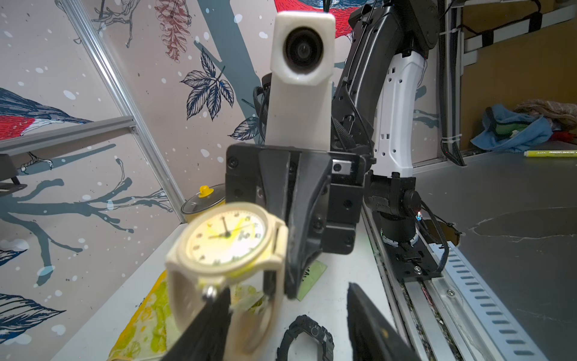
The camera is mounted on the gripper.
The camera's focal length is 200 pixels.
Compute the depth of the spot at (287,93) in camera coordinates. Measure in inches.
5.1in.

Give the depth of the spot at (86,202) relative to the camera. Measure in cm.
Roughly 59.1cm.

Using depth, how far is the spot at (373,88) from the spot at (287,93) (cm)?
20.9cm

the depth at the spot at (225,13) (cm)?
Its depth is about 55.5cm.

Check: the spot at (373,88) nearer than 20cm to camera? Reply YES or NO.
NO.

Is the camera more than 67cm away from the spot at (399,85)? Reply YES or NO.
NO.

